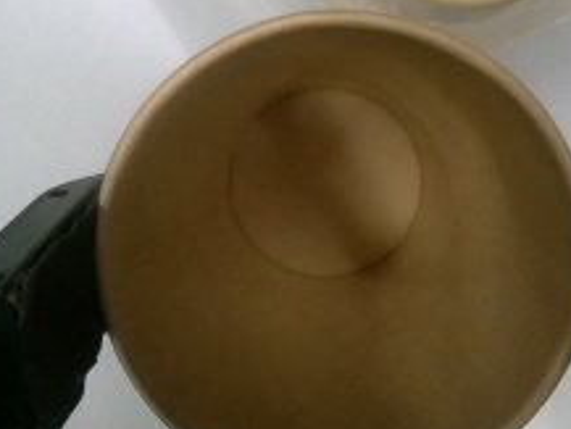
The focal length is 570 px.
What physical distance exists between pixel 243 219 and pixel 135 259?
76 millimetres

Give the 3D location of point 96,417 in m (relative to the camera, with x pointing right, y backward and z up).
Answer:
(-0.102, -0.311, -0.109)

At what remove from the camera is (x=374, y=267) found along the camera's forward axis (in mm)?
166

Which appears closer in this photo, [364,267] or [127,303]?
[127,303]

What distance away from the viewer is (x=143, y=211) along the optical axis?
0.303ft

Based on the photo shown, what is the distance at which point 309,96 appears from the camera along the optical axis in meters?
0.157

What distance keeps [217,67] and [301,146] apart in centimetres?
8.6

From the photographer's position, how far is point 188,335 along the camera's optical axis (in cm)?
9.9

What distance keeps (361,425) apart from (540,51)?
24.0 centimetres

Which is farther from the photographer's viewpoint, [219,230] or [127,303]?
[219,230]

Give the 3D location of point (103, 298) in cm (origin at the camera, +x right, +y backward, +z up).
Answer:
(-2.6, -8.3, -1.2)

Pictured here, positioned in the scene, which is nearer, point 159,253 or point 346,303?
point 159,253

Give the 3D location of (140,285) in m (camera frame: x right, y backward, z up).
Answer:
(-0.023, -0.092, -0.011)

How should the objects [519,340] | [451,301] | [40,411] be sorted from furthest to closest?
[451,301], [519,340], [40,411]

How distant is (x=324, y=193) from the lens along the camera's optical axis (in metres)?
0.164

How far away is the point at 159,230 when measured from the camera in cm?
10.1

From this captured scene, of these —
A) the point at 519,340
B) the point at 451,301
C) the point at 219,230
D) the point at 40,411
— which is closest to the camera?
the point at 40,411

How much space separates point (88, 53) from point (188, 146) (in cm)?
20.0

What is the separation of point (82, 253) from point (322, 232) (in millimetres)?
94

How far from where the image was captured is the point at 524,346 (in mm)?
89

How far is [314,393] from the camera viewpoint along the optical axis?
0.106 metres

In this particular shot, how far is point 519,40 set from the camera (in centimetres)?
27.6
